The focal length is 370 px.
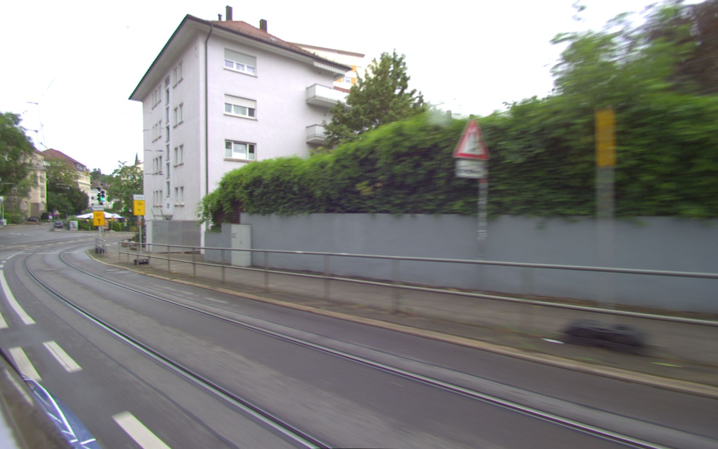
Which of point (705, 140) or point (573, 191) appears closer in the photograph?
point (705, 140)

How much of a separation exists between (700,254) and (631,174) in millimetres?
1414

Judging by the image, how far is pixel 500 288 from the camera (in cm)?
717

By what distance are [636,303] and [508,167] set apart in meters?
2.97

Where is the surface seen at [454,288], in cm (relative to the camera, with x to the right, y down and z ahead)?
(212, 133, 786)

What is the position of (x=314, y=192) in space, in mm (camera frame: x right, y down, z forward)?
(-1115, -847, 10708)

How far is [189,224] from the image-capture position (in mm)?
24745

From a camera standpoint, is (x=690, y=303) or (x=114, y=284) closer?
(x=690, y=303)

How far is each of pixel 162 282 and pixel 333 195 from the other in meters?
5.87

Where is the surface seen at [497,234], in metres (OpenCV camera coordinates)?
(2.79, 0.21, 7.20)

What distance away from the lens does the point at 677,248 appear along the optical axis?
18.0ft

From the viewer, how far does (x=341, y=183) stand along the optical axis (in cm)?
981

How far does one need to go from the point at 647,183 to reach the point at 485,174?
2464 mm

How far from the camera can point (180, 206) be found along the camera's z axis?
2663 cm

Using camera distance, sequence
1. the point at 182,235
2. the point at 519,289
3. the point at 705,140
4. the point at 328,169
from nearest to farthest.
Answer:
the point at 705,140, the point at 519,289, the point at 328,169, the point at 182,235

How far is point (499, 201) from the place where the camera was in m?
7.15

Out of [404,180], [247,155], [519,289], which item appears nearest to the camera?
[519,289]

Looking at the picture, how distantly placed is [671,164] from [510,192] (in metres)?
2.33

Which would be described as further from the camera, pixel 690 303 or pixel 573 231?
pixel 573 231

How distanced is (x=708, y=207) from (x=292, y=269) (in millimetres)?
9440

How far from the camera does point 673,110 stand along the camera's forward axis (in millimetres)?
5419

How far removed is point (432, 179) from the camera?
8.21 m

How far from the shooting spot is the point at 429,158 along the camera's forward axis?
27.1 ft
